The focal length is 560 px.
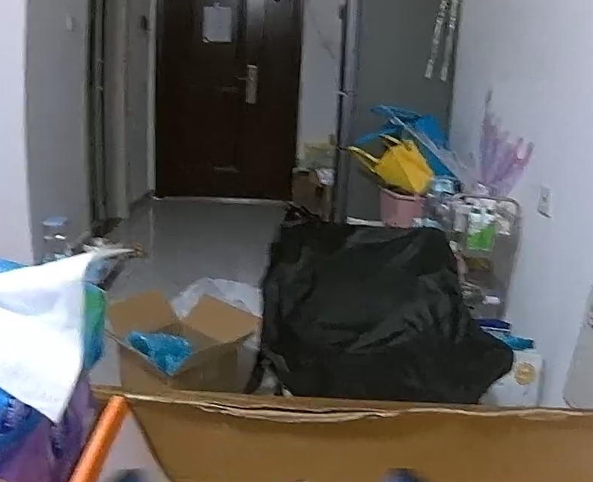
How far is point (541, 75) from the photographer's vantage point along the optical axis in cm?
168.6

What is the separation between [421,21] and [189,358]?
2044 mm

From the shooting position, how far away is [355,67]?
2701 millimetres

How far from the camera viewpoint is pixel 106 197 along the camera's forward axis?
142.42 inches

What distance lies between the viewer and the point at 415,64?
270.5cm

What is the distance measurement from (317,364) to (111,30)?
3158 mm

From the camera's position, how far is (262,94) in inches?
173.51

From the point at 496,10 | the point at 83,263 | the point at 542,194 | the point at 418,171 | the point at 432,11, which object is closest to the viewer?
the point at 83,263

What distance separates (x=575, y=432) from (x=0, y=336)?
0.320m

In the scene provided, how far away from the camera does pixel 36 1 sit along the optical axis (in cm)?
225.2

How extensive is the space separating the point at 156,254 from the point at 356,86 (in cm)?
143.2

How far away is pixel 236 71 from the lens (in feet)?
14.287

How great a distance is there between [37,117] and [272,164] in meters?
2.365

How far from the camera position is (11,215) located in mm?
2371

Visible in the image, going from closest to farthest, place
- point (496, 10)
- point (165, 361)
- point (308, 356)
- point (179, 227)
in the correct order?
point (308, 356), point (165, 361), point (496, 10), point (179, 227)

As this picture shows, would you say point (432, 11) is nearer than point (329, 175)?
Yes

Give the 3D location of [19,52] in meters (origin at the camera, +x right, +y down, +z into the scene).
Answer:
(-1.198, -0.889, 2.191)

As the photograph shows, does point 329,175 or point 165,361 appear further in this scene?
point 329,175

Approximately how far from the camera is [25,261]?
2432 mm

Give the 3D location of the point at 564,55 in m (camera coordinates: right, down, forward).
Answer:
(0.806, -0.592, 1.505)

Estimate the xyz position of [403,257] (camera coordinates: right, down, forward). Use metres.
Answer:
(0.265, 0.038, 1.375)

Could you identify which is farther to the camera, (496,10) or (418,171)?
(418,171)

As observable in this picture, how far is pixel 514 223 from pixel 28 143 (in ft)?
6.743
